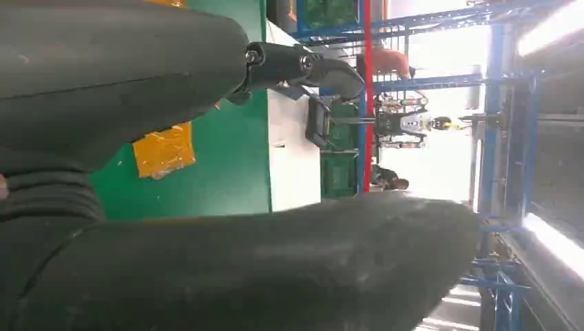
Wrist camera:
- Quick one: how much further out is pixel (364, 176) than pixel (191, 130)?
(A) 0.6m (B) 1.7m (C) 1.0m (D) 3.0m
- B
- Between pixel (191, 130) and pixel (364, 176), what's the distance?
(A) 2.8m (B) 1.9m (C) 4.2m (D) 6.3m
- B
